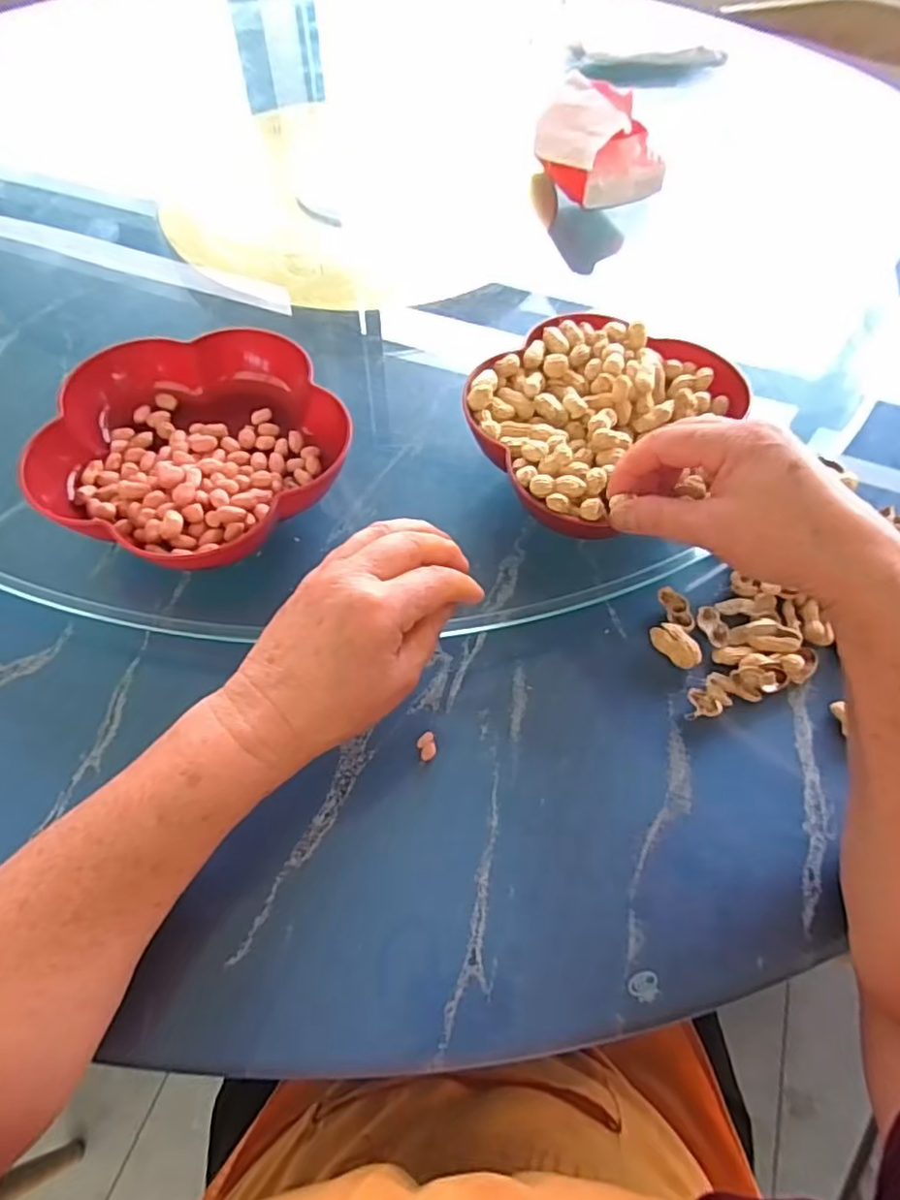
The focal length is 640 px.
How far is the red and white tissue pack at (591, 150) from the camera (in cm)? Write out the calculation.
Endpoints: (595, 80), (595, 210)
True size ≈ 11.9 cm
Size in the image = 210 - 80 = 130 px
Depth = focal length × true size / size in the image = 640 × 11.9 / 130 = 58.6 cm
